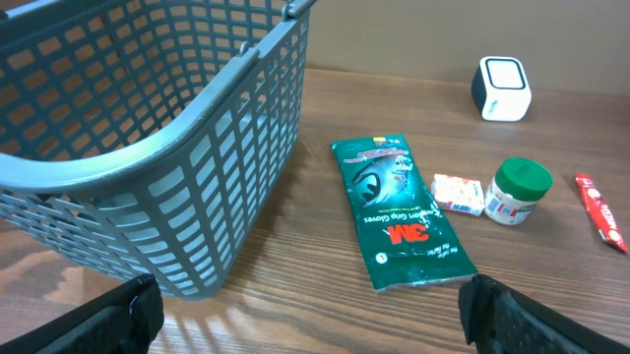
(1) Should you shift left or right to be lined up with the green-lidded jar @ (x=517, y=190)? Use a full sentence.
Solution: Relative to the end effector, the green-lidded jar @ (x=517, y=190) falls on the right.
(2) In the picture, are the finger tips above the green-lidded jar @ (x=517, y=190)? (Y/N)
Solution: N.
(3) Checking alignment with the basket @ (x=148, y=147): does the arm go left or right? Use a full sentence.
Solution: In this image, the basket @ (x=148, y=147) sits on the gripper's left.
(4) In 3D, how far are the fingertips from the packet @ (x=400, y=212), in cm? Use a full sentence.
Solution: The distance from the fingertips to the packet @ (x=400, y=212) is 40.1 centimetres.
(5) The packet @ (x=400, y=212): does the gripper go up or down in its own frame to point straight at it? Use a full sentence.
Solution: For pointing at the packet @ (x=400, y=212), the required vertical shift in the end effector's frame is down.
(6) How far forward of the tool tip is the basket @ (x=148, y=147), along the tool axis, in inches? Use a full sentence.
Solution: Along the tool axis, the basket @ (x=148, y=147) sits beyond the tool tip by 3.7 inches.
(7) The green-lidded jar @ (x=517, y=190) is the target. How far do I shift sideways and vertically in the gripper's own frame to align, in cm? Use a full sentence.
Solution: Aligning the claw with the green-lidded jar @ (x=517, y=190) in gripper coordinates takes 27.3 centimetres to the right and 13.2 centimetres down.
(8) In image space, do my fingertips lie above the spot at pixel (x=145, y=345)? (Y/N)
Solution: Y.
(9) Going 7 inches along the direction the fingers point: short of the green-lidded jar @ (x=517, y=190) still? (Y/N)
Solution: Y
